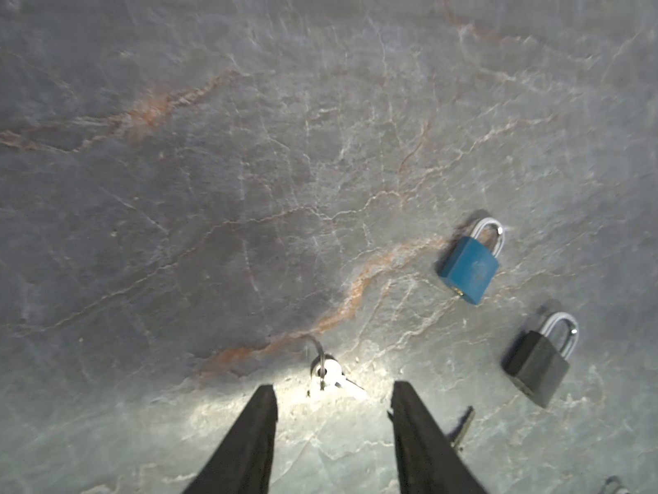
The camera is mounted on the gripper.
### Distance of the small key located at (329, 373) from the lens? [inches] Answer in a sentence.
Looking through the camera, the small key located at (329, 373) is about 5.3 inches away.

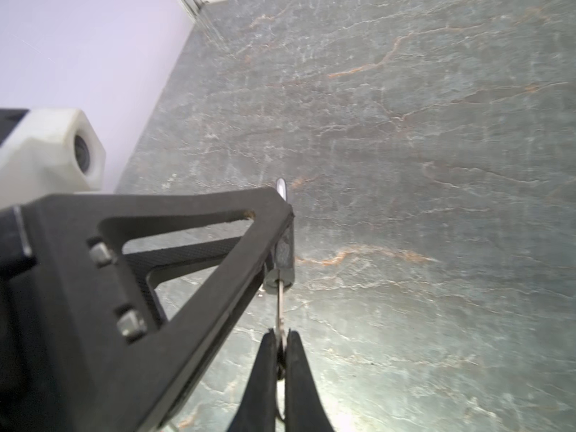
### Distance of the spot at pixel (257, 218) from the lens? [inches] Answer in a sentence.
Looking through the camera, the spot at pixel (257, 218) is about 3.7 inches away.

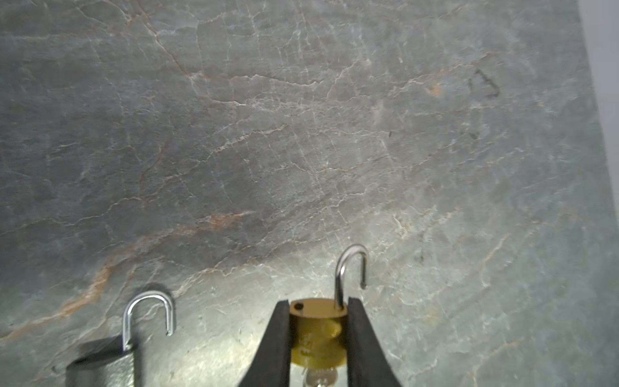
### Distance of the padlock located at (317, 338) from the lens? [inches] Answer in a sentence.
Looking through the camera, the padlock located at (317, 338) is about 3.0 inches away.

